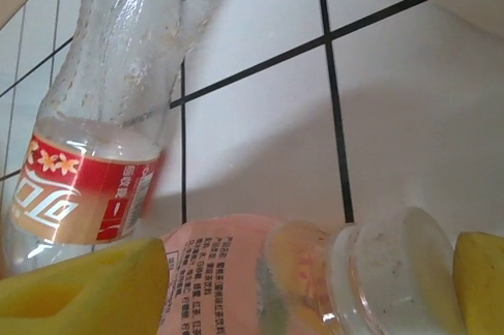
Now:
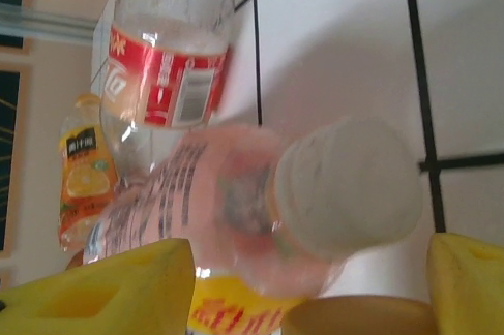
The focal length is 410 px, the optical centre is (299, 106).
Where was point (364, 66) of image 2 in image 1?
[298, 199]
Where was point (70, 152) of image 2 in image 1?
out of view
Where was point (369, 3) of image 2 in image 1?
[303, 144]
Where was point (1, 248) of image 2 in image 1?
out of view
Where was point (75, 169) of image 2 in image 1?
out of view
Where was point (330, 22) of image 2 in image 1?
[264, 151]
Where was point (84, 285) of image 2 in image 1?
on the gripper
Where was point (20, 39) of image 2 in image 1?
out of view
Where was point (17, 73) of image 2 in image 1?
out of view
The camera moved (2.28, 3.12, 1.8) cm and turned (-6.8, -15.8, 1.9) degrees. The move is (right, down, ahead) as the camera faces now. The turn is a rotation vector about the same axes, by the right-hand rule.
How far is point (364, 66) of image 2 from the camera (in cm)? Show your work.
Same point in image 1: (298, 199)
Lens distortion: small
Corrected for the turn = (298, 199) rotated by (6.8, 15.8, -1.9) degrees = (415, 149)
Shift in y = 149 - 66 = 83 px
Pixels from centre = 149 - 106 = 43 px
Depth = (focal length · move down - pixels from centre · move ahead) / shift = (410 · 3.12 - 43 · 1.8) / 83 = (1279.2 - 77.4) / 83 = 1201.8 / 83 = 14.5 cm
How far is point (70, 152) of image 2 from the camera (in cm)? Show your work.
Same point in image 1: out of view, so can't triangulate
Depth by eye ≈ 41.0 cm
